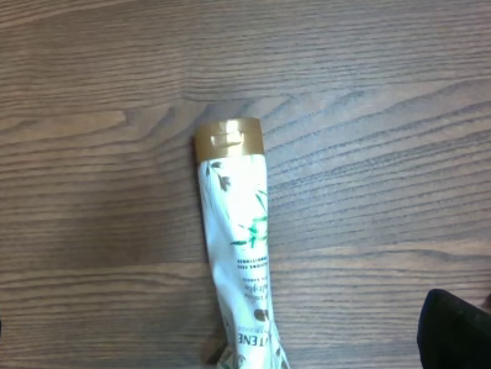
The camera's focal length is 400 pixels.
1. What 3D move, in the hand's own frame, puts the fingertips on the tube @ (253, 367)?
Right by 0.033 m / down by 0.150 m / forward by 0.101 m.
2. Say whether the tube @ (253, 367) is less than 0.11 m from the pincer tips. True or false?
False.
